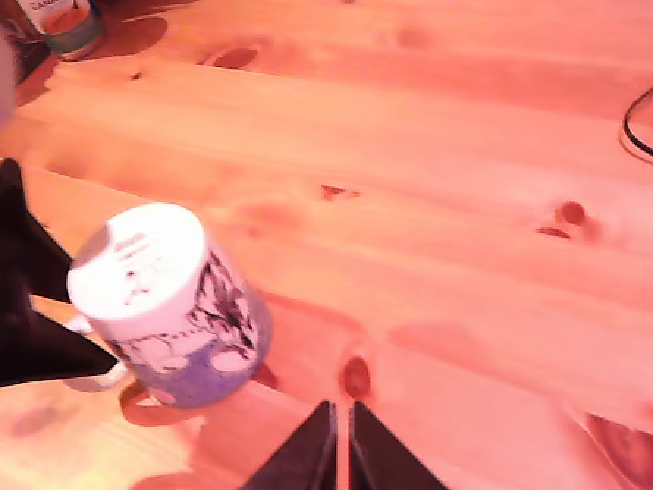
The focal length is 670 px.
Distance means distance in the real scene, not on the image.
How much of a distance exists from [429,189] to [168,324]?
189 mm

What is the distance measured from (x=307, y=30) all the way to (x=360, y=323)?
0.982 feet

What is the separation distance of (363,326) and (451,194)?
0.104 meters

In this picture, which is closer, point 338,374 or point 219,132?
point 338,374

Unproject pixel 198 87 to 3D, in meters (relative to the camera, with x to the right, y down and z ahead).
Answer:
(-0.105, -0.129, 0.557)

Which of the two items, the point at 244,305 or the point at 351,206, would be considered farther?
the point at 351,206

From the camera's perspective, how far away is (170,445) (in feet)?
1.156

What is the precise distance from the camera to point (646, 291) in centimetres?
33.4

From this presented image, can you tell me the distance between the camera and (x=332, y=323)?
1.227 ft

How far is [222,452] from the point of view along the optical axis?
34.2 cm

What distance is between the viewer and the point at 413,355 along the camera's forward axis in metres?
0.347

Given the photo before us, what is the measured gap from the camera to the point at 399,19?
539mm

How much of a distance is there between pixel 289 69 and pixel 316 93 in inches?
1.69

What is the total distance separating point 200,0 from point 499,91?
0.328 meters

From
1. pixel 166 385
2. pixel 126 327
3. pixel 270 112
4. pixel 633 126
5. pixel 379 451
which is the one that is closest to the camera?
pixel 379 451

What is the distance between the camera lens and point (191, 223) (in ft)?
1.075

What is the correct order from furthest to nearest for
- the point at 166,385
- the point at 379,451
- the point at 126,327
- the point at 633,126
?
the point at 633,126, the point at 166,385, the point at 126,327, the point at 379,451

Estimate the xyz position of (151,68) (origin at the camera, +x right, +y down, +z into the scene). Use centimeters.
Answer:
(-15.2, -15.4, 59.4)

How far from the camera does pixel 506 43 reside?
1.590 ft

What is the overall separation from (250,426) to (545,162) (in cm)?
23.2

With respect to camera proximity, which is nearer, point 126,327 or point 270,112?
point 126,327

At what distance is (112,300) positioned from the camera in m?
0.310

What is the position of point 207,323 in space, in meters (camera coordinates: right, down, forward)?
(-0.058, 0.038, 0.324)
